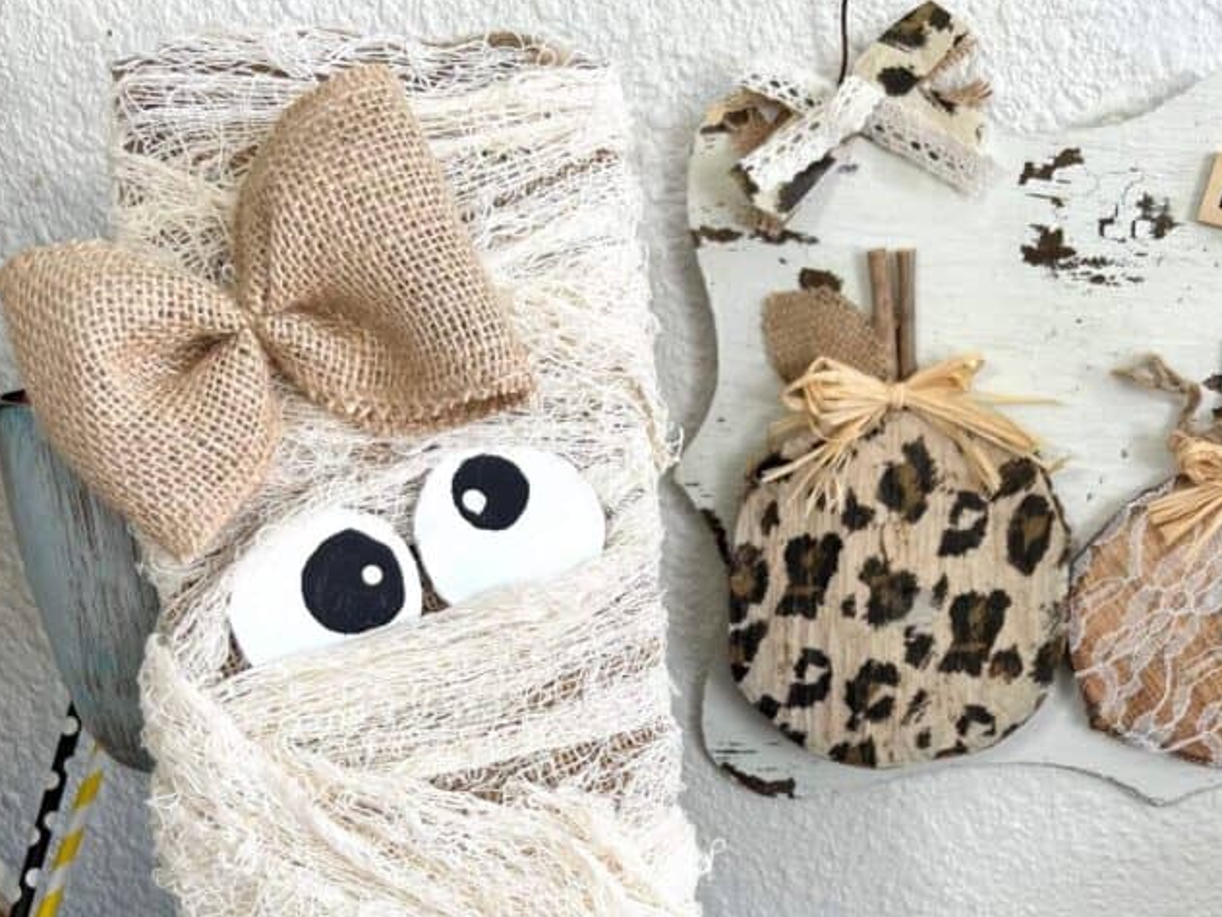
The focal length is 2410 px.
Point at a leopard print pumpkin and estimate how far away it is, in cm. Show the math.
Pixel: (898, 598)
Edges: (731, 662), (1068, 538)
Apparent size = √((1068 − 731)² + (662 − 538)²) = 359 px
Real size ≈ 9.5 cm
Depth = focal length × real size ÷ apparent size = 2410 × 9.5 ÷ 359 = 63.8 cm
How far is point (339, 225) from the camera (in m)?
0.514
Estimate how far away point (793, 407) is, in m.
0.630
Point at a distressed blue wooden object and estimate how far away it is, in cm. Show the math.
Pixel: (78, 579)
Edges: (14, 393), (144, 765)
Apparent size = √((144 − 14)² + (765 − 393)²) = 394 px
Real size ≈ 9.5 cm
Depth = focal length × real size ÷ apparent size = 2410 × 9.5 ÷ 394 = 58.1 cm
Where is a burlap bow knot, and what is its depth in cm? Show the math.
Pixel: (283, 314)
Edges: (45, 432), (461, 221)
Apparent size = √((461 − 45)² + (432 − 221)²) = 466 px
Real size ≈ 10.1 cm
Depth = focal length × real size ÷ apparent size = 2410 × 10.1 ÷ 466 = 52.2 cm
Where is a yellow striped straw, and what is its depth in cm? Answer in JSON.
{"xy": [57, 877], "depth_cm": 65.8}
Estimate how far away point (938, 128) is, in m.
0.605
